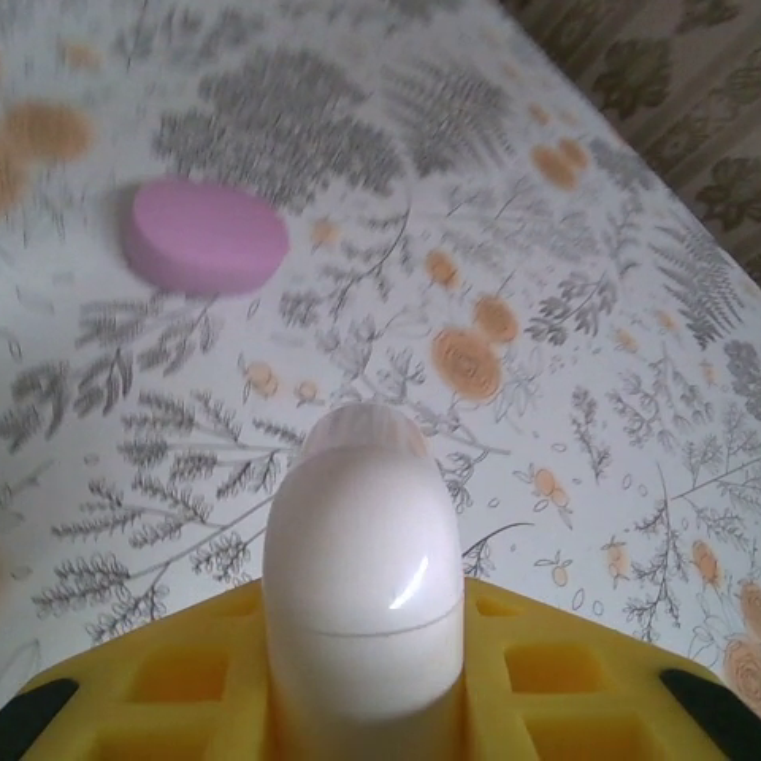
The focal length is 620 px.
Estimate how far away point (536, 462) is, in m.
0.286
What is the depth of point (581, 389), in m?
0.329
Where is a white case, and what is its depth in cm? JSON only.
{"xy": [363, 585], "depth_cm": 5.6}
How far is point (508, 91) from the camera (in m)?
0.456
